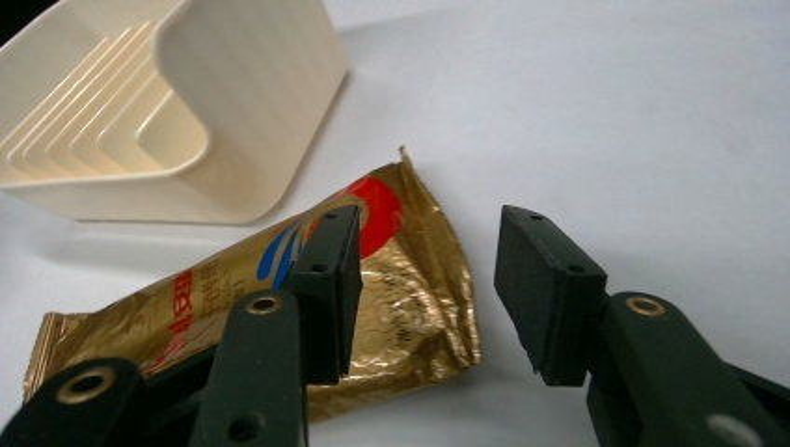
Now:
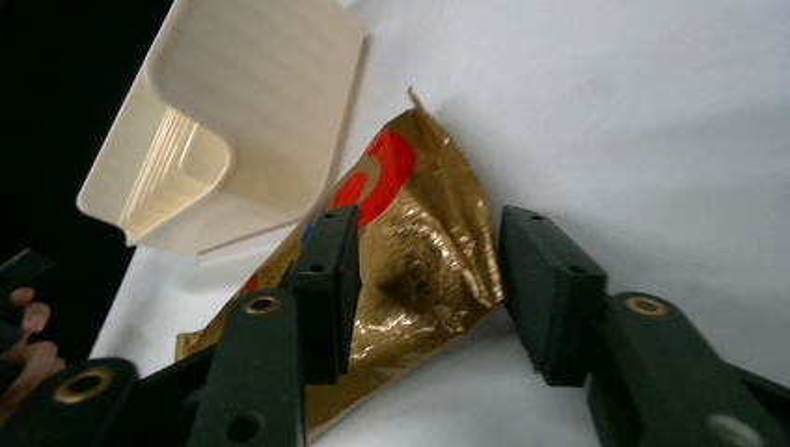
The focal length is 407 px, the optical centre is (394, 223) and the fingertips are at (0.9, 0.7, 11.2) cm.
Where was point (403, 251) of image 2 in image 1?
[388, 297]
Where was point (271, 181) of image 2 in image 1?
[232, 181]
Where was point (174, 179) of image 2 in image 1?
[115, 144]
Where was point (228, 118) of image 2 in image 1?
[213, 105]
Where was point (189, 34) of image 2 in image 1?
[205, 14]
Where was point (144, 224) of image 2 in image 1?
[32, 174]
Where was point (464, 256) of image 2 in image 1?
[447, 316]
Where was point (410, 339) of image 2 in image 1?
[383, 379]
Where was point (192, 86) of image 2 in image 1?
[191, 64]
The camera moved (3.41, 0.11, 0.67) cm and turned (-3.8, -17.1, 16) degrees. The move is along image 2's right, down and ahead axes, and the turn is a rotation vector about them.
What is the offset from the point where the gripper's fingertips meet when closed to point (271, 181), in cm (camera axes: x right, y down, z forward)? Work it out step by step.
In image 1: (232, 181)
Lens distortion: small
With the camera's turn undone = (232, 181) rotated by (3.8, 17.1, -16) degrees = (351, 185)
Shift in x = 351 - 271 = 80 px
Pixels from centre = 351 - 394 = -43 px
Depth = (focal length * move right - pixels from centre * move ahead) / shift = (407 * 3.41 - (-43) * 0.67) / 80 = (1387.87 - (-28.81)) / 80 = 1416.68 / 80 = 17.7 cm
Right of the camera = (x - centre x) * depth / focal length = (271 - 394) * 17.7 / 407 = -5.3 cm
Down from the camera = (y - centre y) * depth / focal length = (181 - 223) * 17.7 / 407 = -1.8 cm
From the fingertips = (right, down, depth) - fingertips = (-5.3, -1.8, 17.7) - (0.9, 0.7, 11.2) = (-6.2, -2.5, 6.5) cm
Between the fingers? no
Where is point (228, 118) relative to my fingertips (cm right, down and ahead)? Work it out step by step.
In image 1: (213, 105)
Lens distortion: small
With the camera's turn undone = (213, 105) rotated by (3.8, 17.1, -16) degrees = (315, 122)
Shift in x = 315 - 228 = 87 px
Pixels from centre = 315 - 394 = -79 px
Depth = (focal length * move right - pixels from centre * move ahead) / shift = (407 * 3.41 - (-79) * 0.67) / 87 = (1387.87 - (-52.93)) / 87 = 1440.8 / 87 = 16.6 cm
Right of the camera = (x - centre x) * depth / focal length = (228 - 394) * 16.6 / 407 = -6.8 cm
Down from the camera = (y - centre y) * depth / focal length = (118 - 223) * 16.6 / 407 = -4.3 cm
From the fingertips = (right, down, depth) - fingertips = (-6.8, -4.3, 16.6) - (0.9, 0.7, 11.2) = (-7.7, -5.0, 5.4) cm
Between the fingers? no
